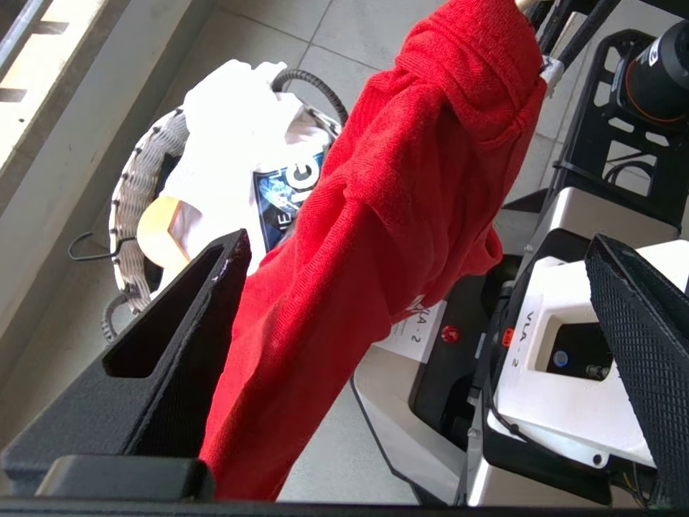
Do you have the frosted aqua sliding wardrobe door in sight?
No
